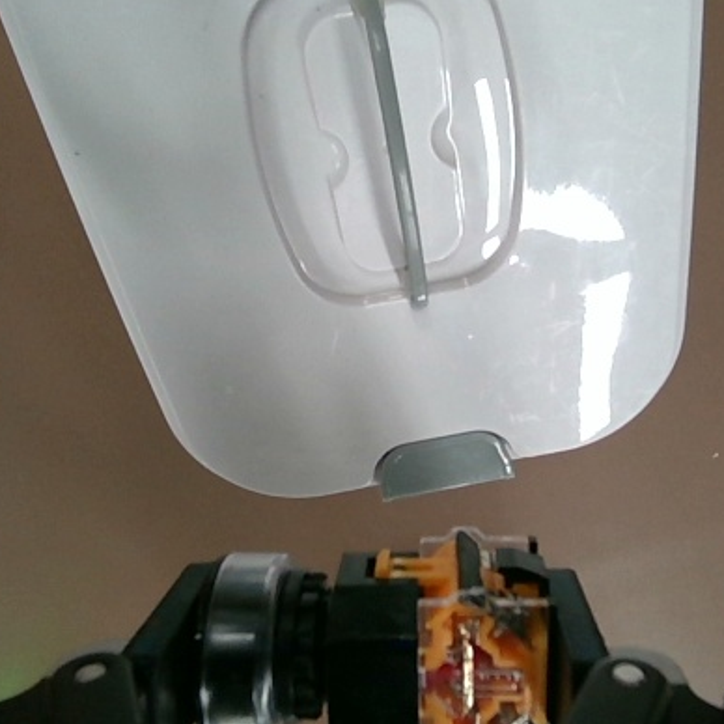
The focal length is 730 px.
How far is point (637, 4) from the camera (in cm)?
25.0
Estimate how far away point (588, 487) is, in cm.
56.9
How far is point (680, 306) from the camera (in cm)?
31.5
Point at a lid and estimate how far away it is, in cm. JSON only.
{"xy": [372, 135], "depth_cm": 26.5}
